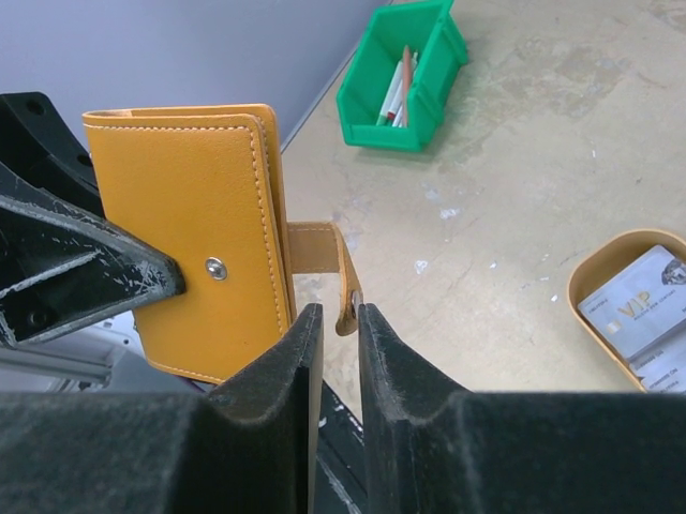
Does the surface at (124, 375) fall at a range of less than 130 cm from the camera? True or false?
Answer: True.
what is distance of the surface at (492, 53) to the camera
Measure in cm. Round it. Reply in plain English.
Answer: The surface at (492, 53) lies at roughly 59 cm from the camera.
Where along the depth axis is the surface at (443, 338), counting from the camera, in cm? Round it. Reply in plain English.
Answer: The depth of the surface at (443, 338) is 49 cm.
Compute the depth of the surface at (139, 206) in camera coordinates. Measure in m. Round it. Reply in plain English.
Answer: Seen from the camera, the surface at (139, 206) lies at a depth of 0.16 m.
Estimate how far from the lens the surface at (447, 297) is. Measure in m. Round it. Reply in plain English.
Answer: The depth of the surface at (447, 297) is 0.51 m.
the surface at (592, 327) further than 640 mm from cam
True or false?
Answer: False.
